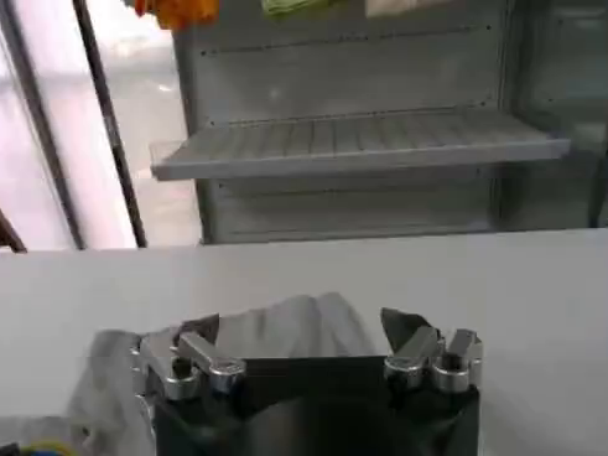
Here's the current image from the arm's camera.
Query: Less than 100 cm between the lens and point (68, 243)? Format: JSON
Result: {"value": false}
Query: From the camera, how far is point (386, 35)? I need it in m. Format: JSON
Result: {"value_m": 1.122}
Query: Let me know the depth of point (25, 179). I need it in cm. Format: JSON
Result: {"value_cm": 168.1}
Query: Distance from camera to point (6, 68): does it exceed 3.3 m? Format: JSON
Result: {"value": false}
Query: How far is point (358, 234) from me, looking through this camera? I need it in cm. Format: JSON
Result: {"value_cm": 135.2}
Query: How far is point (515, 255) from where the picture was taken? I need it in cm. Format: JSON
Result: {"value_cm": 34.2}
